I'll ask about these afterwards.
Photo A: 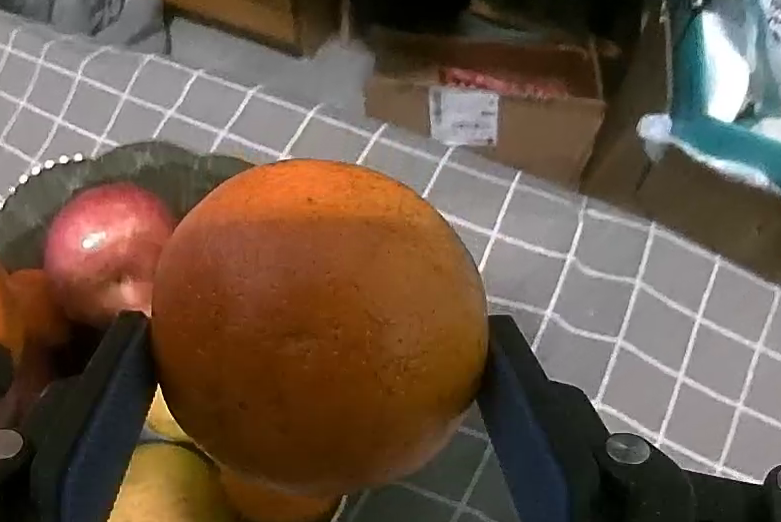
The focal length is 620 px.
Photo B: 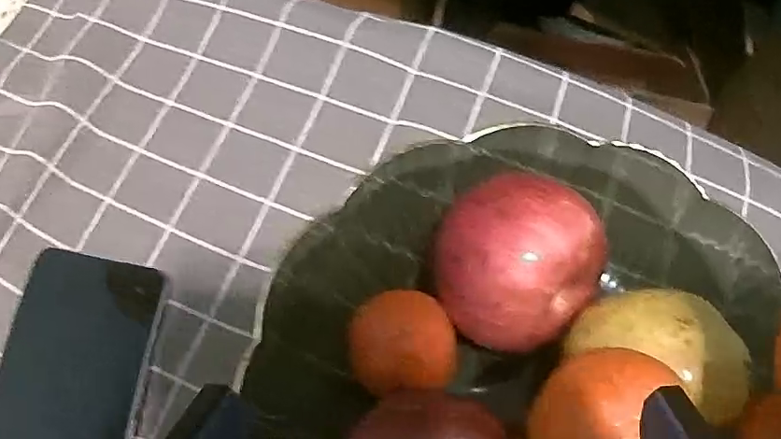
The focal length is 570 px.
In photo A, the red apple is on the left.
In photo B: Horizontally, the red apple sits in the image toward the right.
